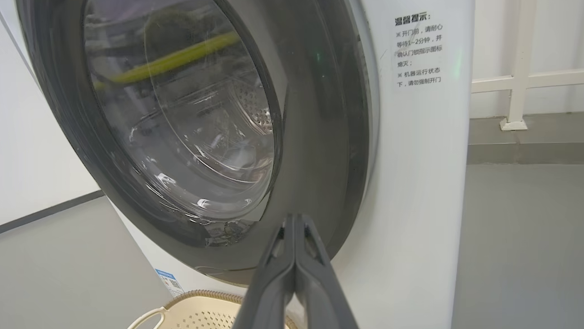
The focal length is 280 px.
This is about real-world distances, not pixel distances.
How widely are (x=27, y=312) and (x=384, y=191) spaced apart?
1081 mm

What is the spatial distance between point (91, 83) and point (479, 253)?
0.778 meters

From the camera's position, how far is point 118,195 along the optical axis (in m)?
0.429

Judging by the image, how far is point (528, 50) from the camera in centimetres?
82.2

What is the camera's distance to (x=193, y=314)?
0.506 m

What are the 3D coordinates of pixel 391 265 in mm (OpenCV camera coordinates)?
(104, 106, 288)

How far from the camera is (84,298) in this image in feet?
2.471

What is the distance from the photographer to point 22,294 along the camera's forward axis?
83.5 centimetres

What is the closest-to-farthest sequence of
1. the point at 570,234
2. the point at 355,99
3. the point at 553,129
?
1. the point at 355,99
2. the point at 570,234
3. the point at 553,129

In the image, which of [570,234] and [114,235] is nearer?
[570,234]

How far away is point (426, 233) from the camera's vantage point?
25.2 centimetres

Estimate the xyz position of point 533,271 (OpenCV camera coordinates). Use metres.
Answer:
(0.470, 0.209, 0.525)

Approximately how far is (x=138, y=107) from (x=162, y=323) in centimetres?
37.5

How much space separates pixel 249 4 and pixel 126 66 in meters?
0.254

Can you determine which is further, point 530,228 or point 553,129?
point 553,129

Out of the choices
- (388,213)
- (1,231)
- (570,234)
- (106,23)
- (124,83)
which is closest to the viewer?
(388,213)

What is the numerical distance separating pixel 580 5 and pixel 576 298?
31.81 inches

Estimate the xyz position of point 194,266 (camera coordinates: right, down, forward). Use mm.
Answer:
(-147, 155, 412)

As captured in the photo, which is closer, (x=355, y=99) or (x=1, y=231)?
(x=355, y=99)

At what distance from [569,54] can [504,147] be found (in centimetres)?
33.0

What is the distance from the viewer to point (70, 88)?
0.369 metres

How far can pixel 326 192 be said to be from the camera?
0.744ft

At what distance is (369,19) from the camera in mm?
193
